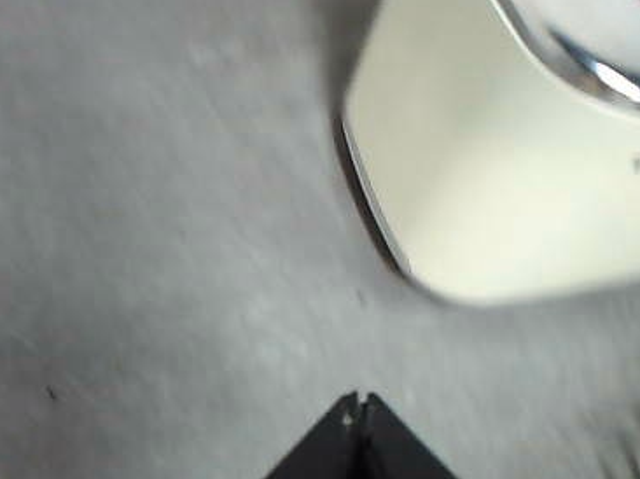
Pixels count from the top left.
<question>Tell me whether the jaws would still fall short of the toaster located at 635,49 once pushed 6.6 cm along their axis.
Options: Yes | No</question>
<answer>Yes</answer>
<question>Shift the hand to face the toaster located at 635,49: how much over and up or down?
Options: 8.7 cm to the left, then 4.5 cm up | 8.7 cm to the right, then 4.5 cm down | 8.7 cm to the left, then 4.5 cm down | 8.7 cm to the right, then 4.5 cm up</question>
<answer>8.7 cm to the right, then 4.5 cm up</answer>
